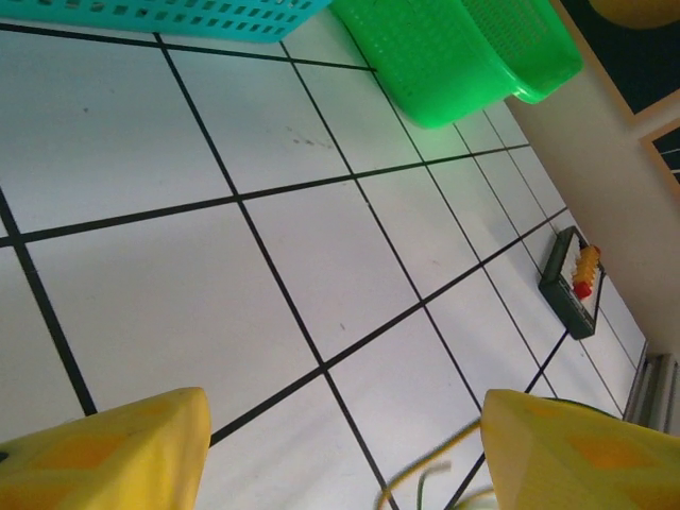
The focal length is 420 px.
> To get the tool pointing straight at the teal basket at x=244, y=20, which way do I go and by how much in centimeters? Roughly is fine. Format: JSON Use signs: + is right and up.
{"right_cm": -6, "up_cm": 9}
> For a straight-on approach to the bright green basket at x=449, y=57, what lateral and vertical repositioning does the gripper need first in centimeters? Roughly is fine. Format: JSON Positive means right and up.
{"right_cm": 8, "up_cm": 7}
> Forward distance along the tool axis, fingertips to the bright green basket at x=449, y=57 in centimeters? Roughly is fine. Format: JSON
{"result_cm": 28}
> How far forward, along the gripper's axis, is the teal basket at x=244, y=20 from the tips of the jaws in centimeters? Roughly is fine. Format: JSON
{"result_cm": 22}
